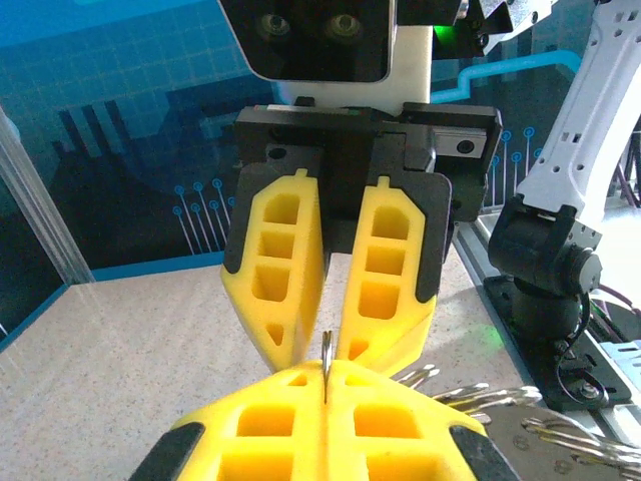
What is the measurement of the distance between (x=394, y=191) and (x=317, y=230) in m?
0.029

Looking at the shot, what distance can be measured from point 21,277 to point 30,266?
2.8 centimetres

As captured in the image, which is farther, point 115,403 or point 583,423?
point 115,403

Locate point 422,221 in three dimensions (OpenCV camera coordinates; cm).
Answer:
(3.0, -0.5, 11.5)

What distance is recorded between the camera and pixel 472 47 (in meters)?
0.203

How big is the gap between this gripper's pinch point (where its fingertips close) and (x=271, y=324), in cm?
2.5

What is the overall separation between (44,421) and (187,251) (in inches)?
14.88

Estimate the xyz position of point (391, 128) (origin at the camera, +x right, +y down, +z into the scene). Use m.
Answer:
(0.024, -0.037, 0.131)

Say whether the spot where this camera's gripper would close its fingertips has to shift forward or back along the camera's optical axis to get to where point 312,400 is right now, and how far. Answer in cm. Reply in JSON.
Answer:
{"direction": "back", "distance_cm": 2.2}

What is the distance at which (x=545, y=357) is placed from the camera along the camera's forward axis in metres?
0.384

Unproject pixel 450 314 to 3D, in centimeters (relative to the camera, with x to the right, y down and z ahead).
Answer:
(15.9, 9.1, 47.6)

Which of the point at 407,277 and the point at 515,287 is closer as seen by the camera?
the point at 407,277

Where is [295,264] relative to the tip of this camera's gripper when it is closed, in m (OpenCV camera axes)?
(-0.008, -0.027, 0.022)

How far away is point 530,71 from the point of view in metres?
0.581

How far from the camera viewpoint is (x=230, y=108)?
0.637m

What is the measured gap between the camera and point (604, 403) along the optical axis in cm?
33.4

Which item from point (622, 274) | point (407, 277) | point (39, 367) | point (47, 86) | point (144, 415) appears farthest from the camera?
point (47, 86)

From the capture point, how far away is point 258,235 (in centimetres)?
11.9

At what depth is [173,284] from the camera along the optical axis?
26.38 inches

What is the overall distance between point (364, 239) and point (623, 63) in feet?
1.132

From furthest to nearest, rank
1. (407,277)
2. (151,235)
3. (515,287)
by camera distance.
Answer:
1. (151,235)
2. (515,287)
3. (407,277)

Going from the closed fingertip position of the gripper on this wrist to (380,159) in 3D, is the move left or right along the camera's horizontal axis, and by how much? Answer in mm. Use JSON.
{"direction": "right", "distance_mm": 18}

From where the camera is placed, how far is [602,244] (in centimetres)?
54.6

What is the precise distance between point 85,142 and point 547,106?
76.9cm

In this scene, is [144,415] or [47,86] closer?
[144,415]

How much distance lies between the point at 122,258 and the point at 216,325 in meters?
0.359

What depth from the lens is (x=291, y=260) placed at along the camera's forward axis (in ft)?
0.381
